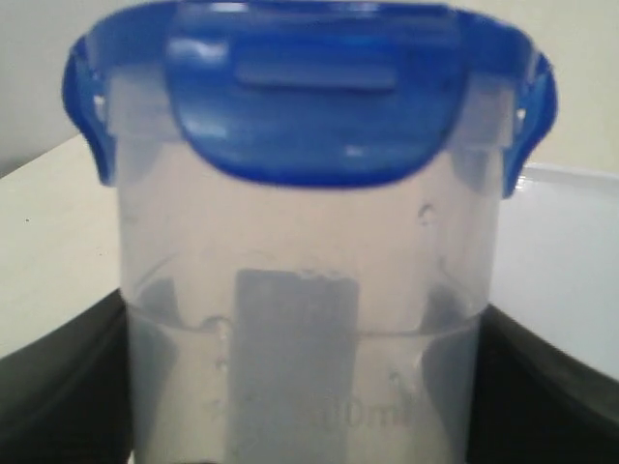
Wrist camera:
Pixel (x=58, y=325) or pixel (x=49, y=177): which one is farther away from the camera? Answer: pixel (x=49, y=177)
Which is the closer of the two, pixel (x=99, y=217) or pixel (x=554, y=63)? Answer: pixel (x=99, y=217)
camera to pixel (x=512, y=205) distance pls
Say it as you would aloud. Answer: three hundred two millimetres
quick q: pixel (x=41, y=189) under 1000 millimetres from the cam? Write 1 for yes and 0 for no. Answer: 1
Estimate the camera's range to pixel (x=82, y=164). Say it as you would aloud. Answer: four hundred forty millimetres
